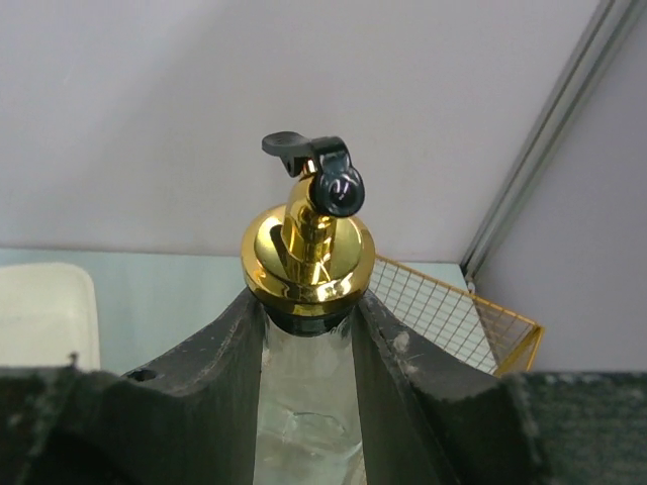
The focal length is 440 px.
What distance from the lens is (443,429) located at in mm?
53

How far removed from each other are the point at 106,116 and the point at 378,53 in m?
0.344

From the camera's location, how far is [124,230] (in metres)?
0.670

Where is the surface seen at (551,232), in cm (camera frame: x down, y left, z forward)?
(-1.3, -31.5, 60.9)

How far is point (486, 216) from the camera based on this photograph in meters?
0.724

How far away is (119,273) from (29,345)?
15.6cm

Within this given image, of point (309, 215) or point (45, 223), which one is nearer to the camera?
point (309, 215)

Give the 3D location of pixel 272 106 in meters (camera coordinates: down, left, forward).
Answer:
(-0.172, 0.065, 0.549)

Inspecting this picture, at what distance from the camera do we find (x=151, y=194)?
0.626m

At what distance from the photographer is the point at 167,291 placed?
0.657 metres

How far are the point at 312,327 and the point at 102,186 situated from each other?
0.583 metres

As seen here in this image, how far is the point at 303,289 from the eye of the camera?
0.361 ft

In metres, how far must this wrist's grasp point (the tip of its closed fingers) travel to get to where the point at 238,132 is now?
0.464

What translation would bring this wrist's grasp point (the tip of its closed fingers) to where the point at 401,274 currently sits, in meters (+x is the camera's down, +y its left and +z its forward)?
(0.037, -0.139, 0.601)

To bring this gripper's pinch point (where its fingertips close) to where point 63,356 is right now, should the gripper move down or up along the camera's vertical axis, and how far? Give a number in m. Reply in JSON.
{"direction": "down", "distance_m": 0.133}

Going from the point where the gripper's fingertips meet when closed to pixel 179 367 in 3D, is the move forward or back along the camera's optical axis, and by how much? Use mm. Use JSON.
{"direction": "back", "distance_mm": 72}

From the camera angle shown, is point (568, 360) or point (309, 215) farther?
point (568, 360)

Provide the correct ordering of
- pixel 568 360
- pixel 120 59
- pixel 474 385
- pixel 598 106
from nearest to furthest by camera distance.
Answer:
pixel 474 385
pixel 120 59
pixel 598 106
pixel 568 360

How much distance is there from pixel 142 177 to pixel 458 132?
1.461ft

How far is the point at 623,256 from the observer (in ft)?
1.617

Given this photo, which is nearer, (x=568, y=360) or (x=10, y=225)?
(x=568, y=360)

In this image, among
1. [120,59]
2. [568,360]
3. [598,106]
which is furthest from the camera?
[568,360]

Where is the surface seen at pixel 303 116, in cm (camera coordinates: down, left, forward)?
(-16.3, 2.6, 56.3)

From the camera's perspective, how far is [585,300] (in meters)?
0.546

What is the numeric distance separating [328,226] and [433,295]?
0.659m

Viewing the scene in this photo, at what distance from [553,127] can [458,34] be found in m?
0.188

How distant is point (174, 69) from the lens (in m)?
0.502
